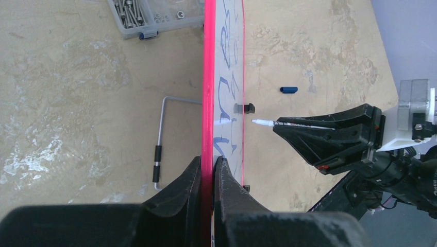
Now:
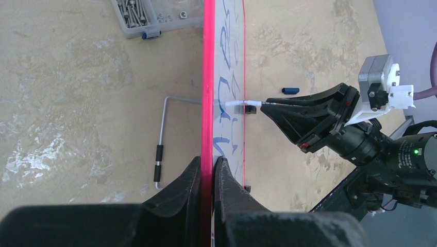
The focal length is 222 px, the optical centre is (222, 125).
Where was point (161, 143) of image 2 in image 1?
[159, 143]
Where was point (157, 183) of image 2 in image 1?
[156, 184]
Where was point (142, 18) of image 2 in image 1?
[139, 18]
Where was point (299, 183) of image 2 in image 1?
[298, 182]
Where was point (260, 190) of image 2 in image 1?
[259, 189]
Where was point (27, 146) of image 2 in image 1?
[25, 148]
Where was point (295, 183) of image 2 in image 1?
[294, 182]
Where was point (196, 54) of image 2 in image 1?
[194, 54]
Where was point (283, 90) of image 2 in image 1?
[281, 89]
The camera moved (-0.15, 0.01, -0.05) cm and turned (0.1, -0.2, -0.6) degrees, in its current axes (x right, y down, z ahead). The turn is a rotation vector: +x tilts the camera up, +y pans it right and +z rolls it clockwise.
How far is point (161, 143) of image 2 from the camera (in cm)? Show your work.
Same point in image 1: (159, 143)
Lens distortion: small
Corrected for the turn = (159, 143) rotated by (-0.1, 0.2, 0.6) degrees = (160, 143)
Disparity in x = 160 − 161 = -1 px, too small to triangulate
Estimated depth ≈ 36.1 cm
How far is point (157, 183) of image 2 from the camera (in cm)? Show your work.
Same point in image 1: (156, 184)
Lens distortion: small
Corrected for the turn = (156, 184) rotated by (-0.1, 0.2, 0.6) degrees = (156, 184)
Disparity in x = 156 − 157 = -1 px, too small to triangulate
Estimated depth ≈ 35.7 cm
